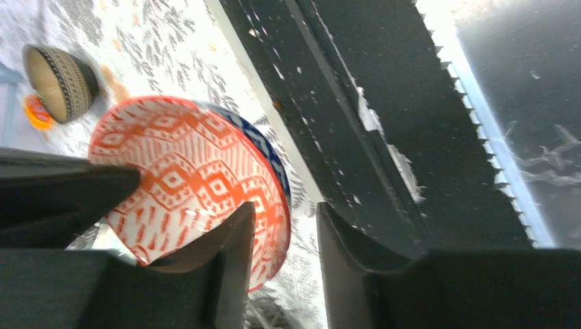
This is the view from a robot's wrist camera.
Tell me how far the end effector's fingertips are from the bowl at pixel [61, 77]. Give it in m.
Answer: approx. 0.417 m
